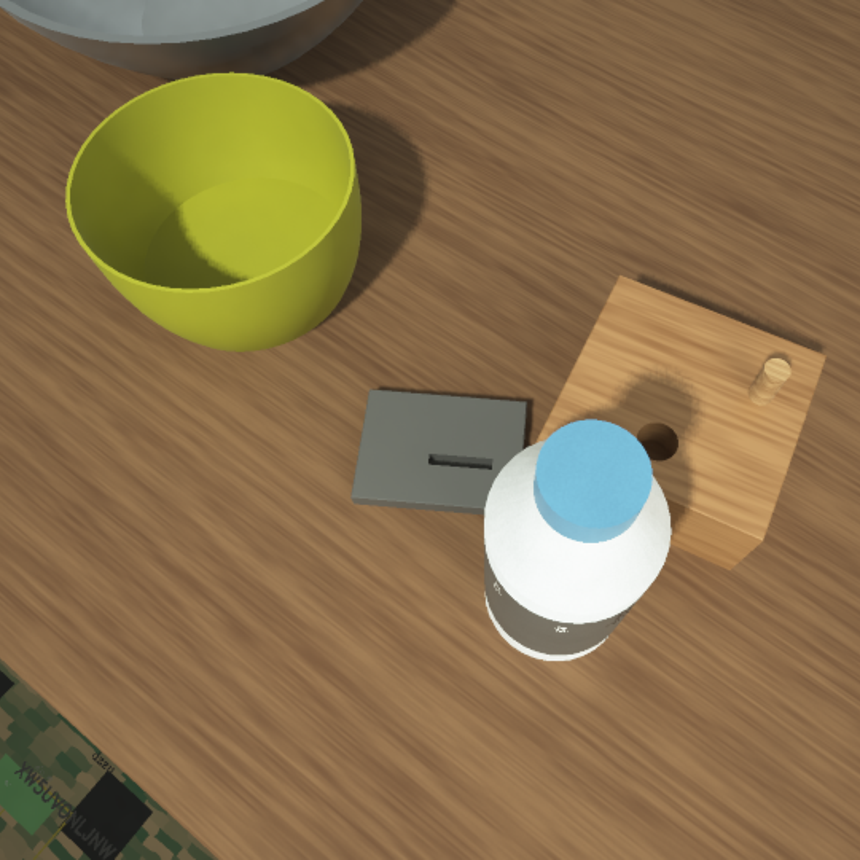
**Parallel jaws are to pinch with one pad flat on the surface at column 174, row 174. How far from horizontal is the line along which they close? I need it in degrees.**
13

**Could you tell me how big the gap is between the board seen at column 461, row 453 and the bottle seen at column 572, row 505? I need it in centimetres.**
0.6

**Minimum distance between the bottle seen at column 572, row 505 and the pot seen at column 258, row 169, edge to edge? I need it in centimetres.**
12.7

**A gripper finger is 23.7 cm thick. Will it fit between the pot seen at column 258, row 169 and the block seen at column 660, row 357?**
No.

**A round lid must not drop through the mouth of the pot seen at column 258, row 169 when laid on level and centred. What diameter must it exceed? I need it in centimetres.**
11.6

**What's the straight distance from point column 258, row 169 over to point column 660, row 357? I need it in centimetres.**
22.8

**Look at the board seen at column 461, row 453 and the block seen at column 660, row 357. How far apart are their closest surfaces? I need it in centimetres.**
0.4

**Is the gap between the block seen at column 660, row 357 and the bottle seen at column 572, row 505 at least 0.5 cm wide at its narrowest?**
Yes.

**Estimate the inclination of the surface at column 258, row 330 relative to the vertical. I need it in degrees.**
10

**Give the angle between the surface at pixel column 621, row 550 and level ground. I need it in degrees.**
59

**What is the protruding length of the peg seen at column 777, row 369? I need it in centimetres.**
2.0

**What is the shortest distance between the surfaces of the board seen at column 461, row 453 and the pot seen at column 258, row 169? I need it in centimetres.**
4.2

